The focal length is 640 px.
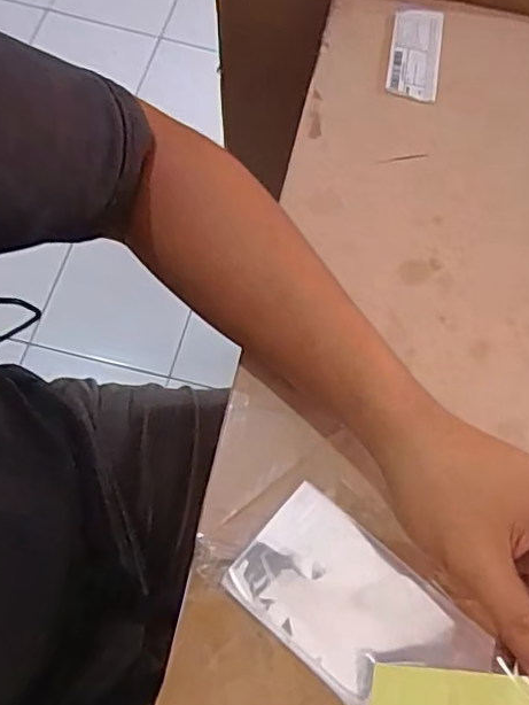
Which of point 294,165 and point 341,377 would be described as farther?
point 294,165

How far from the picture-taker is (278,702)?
33.7cm

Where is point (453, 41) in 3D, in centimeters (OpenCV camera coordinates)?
(15.5, -25.1, 52.3)

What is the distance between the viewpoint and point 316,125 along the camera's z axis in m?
0.49

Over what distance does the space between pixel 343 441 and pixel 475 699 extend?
15.6 cm

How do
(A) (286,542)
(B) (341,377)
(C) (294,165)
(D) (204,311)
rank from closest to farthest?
1. (B) (341,377)
2. (A) (286,542)
3. (D) (204,311)
4. (C) (294,165)

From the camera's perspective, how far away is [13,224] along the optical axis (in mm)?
366

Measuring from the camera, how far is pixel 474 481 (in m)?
0.28

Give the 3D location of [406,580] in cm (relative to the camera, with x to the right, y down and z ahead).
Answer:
(8.0, 12.8, 34.9)

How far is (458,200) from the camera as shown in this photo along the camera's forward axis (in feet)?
1.49

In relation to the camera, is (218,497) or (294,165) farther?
(294,165)

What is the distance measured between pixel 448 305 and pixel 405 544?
0.519 feet

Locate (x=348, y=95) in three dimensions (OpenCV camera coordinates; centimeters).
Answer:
(6.5, -19.6, 49.7)

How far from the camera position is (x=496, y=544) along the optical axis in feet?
0.89

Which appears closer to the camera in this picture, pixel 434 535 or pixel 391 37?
pixel 434 535

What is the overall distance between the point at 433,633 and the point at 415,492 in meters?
0.10

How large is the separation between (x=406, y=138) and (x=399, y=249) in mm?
100

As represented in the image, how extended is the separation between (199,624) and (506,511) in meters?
0.18

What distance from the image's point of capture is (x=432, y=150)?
47.3cm

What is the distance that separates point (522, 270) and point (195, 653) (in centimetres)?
32.2

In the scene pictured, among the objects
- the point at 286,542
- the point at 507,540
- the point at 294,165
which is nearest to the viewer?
the point at 507,540

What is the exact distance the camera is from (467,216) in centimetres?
44.8

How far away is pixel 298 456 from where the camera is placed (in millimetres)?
374
